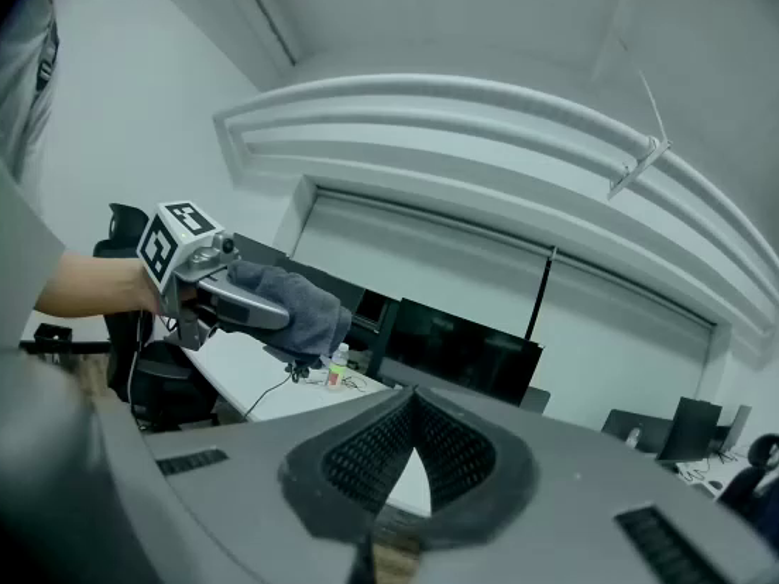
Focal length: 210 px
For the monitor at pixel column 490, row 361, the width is 25.5cm.
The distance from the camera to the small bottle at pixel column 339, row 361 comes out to 78.1cm.
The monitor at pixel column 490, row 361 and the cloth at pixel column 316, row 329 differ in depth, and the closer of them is the cloth.
